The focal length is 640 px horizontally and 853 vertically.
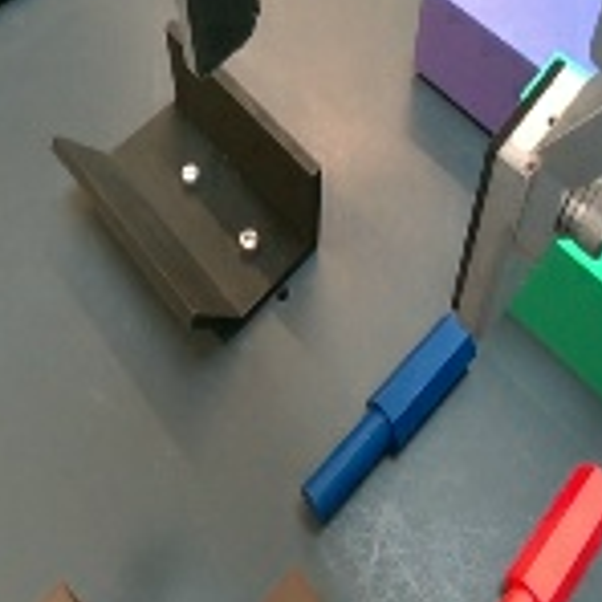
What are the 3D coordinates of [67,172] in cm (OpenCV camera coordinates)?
(-13.9, -5.7, 37.5)

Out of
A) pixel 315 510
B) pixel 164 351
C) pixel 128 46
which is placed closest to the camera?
pixel 315 510

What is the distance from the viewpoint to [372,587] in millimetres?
277

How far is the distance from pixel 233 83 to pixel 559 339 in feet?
0.64

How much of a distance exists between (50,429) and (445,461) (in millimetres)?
190

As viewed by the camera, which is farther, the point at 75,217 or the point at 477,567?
the point at 75,217

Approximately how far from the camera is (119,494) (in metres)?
0.29

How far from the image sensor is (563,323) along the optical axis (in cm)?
30.7

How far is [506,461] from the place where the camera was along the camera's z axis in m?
0.30

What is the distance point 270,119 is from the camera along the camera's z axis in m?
0.33

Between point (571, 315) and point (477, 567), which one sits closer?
point (477, 567)

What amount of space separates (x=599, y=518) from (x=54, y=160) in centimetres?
32.4

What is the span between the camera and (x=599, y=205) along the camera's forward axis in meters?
0.11

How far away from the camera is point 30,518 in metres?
0.29

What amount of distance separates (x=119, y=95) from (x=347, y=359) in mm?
200

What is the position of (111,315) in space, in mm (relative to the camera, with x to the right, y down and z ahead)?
(-99, 6, 334)

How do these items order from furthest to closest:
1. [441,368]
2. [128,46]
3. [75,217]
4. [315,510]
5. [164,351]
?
[128,46] > [75,217] > [164,351] > [441,368] > [315,510]

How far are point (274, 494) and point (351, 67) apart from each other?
0.22 metres

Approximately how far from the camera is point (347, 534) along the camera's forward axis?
286 mm

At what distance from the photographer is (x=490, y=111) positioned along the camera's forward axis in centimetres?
37.5

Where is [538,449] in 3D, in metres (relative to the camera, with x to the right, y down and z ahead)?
(0.114, 0.053, 0.302)

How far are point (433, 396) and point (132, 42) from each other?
27.0 centimetres

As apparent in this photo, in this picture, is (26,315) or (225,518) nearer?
(225,518)
